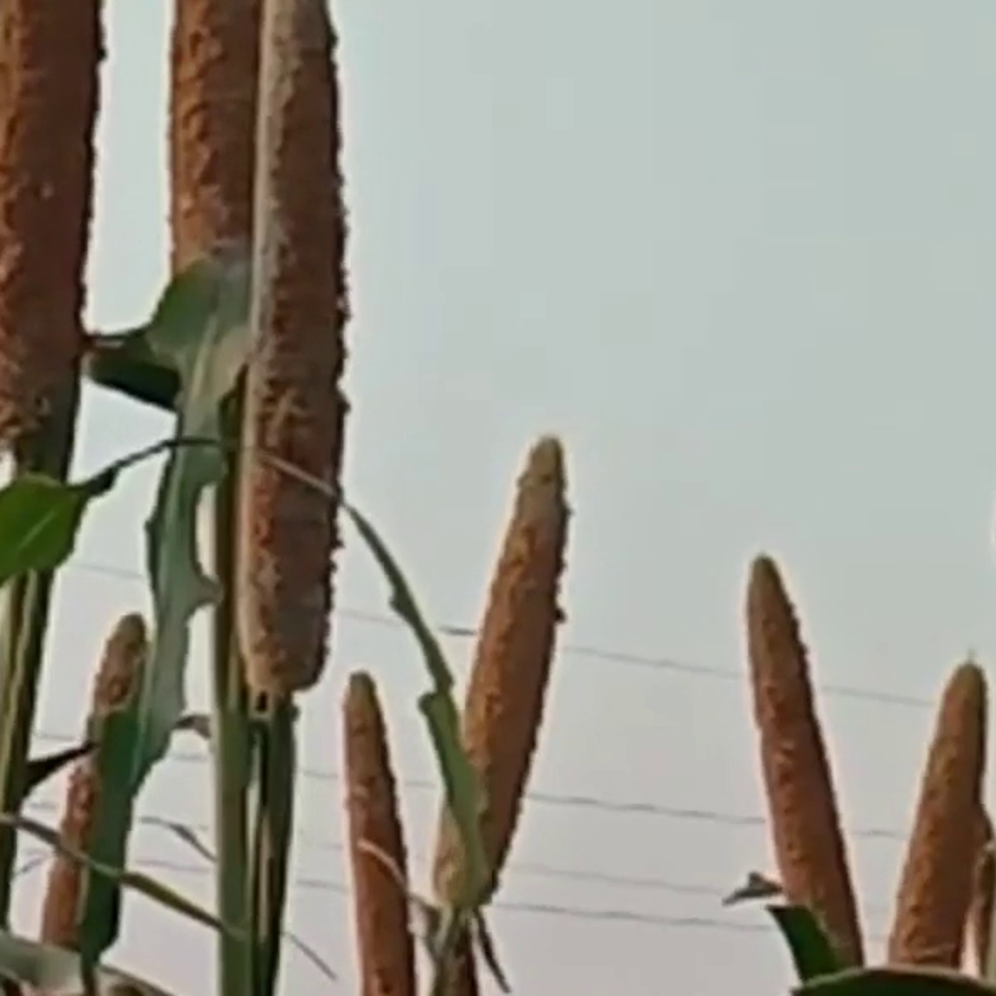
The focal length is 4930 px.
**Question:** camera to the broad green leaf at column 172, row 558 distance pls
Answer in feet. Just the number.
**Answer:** 6.2

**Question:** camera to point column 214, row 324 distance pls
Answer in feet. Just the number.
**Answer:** 6.1

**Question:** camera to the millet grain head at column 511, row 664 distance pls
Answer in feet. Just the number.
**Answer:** 7.0

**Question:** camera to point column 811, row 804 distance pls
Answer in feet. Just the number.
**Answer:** 7.4

